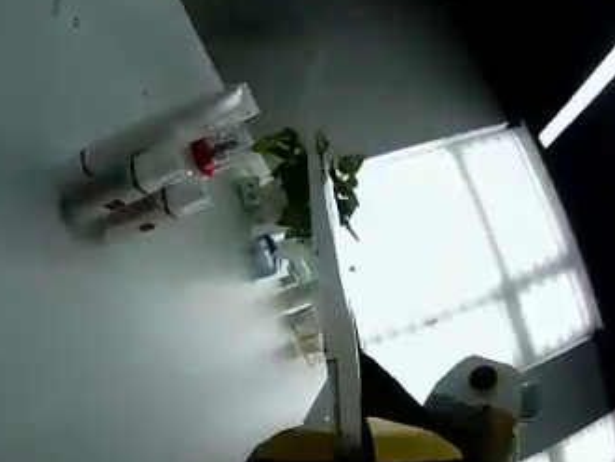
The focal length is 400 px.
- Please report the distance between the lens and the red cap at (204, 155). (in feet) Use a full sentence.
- Seen from the camera, the red cap at (204, 155) lies at a depth of 1.1 ft.
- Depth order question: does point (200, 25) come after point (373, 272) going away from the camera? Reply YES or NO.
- YES.
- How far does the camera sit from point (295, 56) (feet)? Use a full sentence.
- The image puts point (295, 56) at a depth of 9.2 ft.
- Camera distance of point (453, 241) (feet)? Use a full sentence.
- Looking through the camera, point (453, 241) is about 8.2 ft away.
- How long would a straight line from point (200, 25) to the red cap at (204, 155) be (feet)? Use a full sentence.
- The straight-line distance between point (200, 25) and the red cap at (204, 155) is 10.4 ft.
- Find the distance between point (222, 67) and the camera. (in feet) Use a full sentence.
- The camera depth at point (222, 67) is 9.3 ft.
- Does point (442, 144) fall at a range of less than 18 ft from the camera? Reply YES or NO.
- YES.
